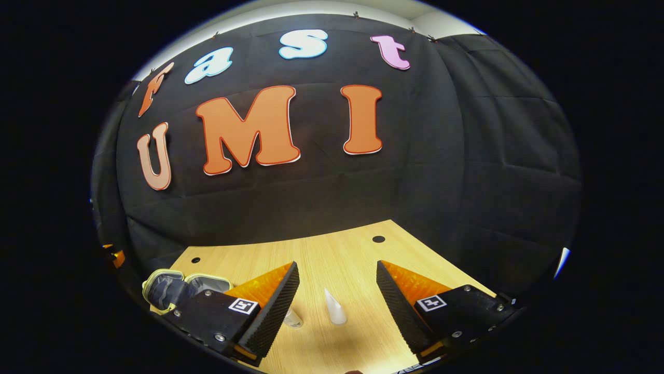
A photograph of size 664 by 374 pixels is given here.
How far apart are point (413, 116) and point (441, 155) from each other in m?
0.241

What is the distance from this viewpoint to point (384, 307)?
0.311m

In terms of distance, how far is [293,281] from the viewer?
12.4 cm

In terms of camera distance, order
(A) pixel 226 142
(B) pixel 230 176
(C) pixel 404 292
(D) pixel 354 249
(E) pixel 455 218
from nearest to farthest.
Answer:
(C) pixel 404 292 → (A) pixel 226 142 → (B) pixel 230 176 → (D) pixel 354 249 → (E) pixel 455 218

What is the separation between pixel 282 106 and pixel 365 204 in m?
0.552

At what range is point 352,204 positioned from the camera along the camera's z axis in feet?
2.277

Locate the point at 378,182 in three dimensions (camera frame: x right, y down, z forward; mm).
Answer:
(197, -44, 690)

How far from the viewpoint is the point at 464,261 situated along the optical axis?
627 mm

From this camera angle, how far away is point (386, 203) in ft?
2.459

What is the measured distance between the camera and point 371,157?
0.636 m

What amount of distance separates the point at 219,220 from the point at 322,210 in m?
0.438

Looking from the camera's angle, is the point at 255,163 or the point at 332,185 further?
the point at 332,185

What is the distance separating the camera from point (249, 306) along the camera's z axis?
62mm

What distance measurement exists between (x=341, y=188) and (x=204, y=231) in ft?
2.148

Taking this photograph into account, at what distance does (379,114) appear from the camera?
57.8 centimetres

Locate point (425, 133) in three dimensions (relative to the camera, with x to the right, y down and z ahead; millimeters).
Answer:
(439, -314, 653)

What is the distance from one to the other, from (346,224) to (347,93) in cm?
61.6

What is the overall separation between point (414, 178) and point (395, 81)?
530 millimetres

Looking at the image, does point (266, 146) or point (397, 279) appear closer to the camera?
point (397, 279)

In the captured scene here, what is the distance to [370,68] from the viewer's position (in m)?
0.486

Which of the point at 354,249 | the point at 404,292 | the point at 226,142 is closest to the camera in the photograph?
the point at 404,292

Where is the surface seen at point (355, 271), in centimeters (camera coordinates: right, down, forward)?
(7.5, 29.2, 47.6)

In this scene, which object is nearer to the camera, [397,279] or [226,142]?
[397,279]
